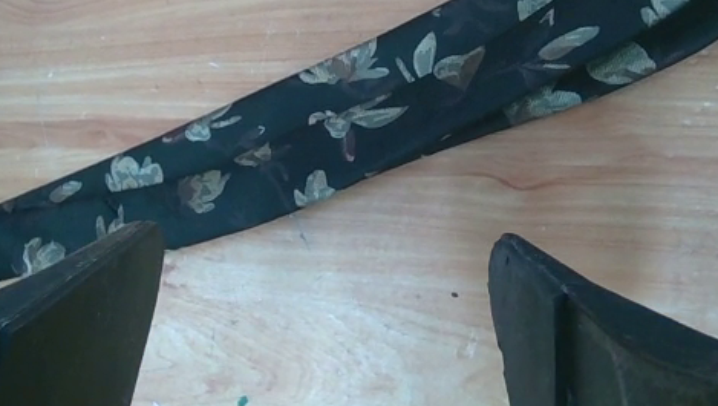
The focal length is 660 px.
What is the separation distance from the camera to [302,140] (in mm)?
253

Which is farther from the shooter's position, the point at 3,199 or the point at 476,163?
the point at 3,199

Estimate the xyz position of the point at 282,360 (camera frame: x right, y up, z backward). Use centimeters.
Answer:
(-3.1, -6.4, -27.0)

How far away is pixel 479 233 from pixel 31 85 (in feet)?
0.77

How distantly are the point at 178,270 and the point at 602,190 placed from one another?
0.18 metres

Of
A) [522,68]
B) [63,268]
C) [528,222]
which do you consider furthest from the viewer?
[528,222]

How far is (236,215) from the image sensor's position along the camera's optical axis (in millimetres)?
262

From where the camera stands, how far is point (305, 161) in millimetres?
249

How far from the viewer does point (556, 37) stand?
0.707ft

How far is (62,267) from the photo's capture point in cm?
11.8

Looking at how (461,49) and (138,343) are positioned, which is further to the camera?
(461,49)

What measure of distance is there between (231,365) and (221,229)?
59 mm

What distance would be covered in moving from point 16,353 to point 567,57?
184mm

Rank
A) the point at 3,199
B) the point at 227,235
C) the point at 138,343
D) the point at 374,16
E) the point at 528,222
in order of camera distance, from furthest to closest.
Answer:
the point at 3,199, the point at 227,235, the point at 374,16, the point at 528,222, the point at 138,343

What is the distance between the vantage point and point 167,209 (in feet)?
0.90

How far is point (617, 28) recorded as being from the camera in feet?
0.69

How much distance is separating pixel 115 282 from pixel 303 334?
0.15 meters

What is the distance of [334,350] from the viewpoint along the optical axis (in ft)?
0.86

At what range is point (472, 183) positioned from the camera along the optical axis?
0.802ft

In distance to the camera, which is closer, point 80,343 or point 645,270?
point 80,343

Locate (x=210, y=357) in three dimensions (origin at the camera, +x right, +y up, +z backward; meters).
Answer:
(-0.063, -0.065, -0.282)

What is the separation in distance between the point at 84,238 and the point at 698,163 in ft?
0.81

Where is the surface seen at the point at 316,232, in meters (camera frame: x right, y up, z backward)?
(-0.017, -0.011, -0.266)
